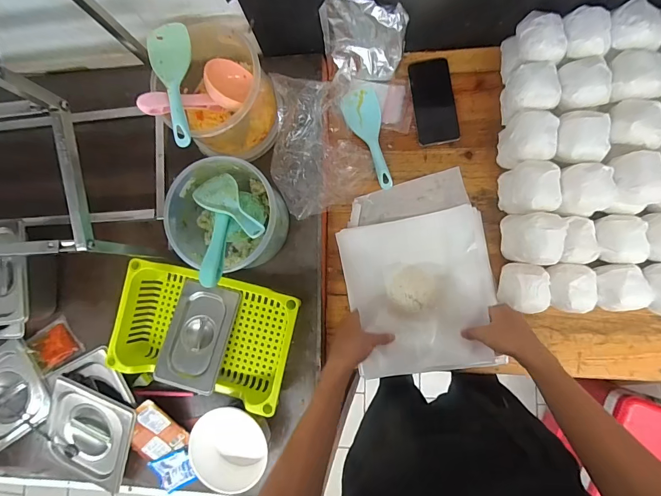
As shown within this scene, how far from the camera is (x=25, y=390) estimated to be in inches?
27.52

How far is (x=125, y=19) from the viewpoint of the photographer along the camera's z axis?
0.582 meters

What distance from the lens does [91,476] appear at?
65.8 cm

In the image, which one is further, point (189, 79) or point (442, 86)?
point (442, 86)

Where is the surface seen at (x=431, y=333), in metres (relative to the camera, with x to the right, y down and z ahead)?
(0.180, 0.151, 0.655)

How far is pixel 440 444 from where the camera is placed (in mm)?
438

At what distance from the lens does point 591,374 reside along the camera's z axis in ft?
2.046

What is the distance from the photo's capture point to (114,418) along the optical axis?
2.083 feet

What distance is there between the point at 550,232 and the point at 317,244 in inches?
14.37

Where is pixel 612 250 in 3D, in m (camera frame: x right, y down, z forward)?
(0.455, 0.004, 0.594)

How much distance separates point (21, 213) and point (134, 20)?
1.253ft

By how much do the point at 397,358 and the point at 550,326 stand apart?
0.872 feet

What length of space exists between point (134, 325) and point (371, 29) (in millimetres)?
645

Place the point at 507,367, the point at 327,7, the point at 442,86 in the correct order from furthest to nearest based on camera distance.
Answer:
the point at 442,86
the point at 507,367
the point at 327,7

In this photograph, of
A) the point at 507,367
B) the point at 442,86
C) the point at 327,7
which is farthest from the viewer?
the point at 442,86

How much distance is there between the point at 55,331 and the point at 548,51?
38.50 inches

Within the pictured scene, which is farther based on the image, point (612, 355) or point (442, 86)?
point (442, 86)

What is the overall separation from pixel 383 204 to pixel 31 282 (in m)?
0.615

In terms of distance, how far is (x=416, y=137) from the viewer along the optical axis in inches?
26.99

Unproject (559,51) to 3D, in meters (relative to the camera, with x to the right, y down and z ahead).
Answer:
(0.361, -0.310, 0.582)

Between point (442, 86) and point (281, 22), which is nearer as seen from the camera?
point (281, 22)

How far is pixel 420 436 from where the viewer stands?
0.461m

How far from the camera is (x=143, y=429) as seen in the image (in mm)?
631
